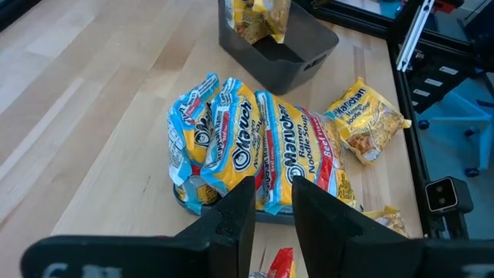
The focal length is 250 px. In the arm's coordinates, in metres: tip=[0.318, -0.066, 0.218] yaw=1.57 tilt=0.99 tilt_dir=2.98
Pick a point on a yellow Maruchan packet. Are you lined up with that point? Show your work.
Yellow Maruchan packet: at (369, 120)
Where the gripper would land if lowered straight down: (213, 268)
Error right in the picture ≈ 0.233 m
Error up in the picture ≈ 0.220 m
Picture right, in the arm's axes = (cos(yaw), sin(yaw)) = (cos(1.57), sin(1.57)) = (0.001, 1.000)
Picture up, in the arm's axes = (-sin(yaw), cos(yaw)) = (-1.000, 0.001)
Move = error right × picture right + error up × picture up = 0.233 × (0.001, 1.000) + 0.220 × (-1.000, 0.001) = (-0.220, 0.233) m
Target = tip + move = (0.318, -0.066) + (-0.220, 0.233) = (0.098, 0.167) m
Length of the move = √((-0.220)² + 0.233²) = 0.320 m
Lined up (within 0.02 m)? 0.320 ≥ 0.02, so no
